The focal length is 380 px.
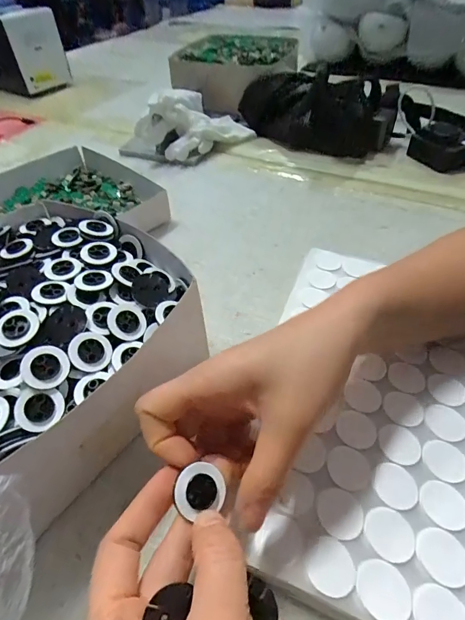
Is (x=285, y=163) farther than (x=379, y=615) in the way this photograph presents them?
Yes

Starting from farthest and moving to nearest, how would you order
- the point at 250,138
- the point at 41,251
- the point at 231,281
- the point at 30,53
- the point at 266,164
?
the point at 30,53
the point at 250,138
the point at 266,164
the point at 231,281
the point at 41,251

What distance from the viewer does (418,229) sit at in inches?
18.56

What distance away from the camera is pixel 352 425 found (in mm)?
266

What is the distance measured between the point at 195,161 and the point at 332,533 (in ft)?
1.735

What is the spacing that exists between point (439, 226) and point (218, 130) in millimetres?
368

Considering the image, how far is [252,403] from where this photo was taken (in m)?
0.198

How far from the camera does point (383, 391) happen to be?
28.6 centimetres

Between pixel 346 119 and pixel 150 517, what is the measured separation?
0.704 metres

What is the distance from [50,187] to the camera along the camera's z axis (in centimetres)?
52.2

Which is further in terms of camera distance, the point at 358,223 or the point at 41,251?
the point at 358,223

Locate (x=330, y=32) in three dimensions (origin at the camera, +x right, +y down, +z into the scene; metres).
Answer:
(0.235, -0.663, 0.903)

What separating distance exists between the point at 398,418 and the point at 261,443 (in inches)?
5.23

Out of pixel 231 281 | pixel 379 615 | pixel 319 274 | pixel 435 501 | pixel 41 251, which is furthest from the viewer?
pixel 231 281

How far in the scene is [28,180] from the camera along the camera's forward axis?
1.707 ft

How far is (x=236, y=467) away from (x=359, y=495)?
8.5cm

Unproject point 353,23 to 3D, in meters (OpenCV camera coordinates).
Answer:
(0.270, -0.641, 0.845)

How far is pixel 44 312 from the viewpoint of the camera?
0.261 meters

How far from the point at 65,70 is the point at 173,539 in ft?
3.320

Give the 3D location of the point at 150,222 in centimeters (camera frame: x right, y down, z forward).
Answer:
(-10.0, -10.7, 46.1)

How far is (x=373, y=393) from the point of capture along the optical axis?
0.930 ft

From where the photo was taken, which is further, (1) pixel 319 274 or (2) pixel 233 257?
(2) pixel 233 257

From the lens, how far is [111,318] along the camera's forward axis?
0.258 metres
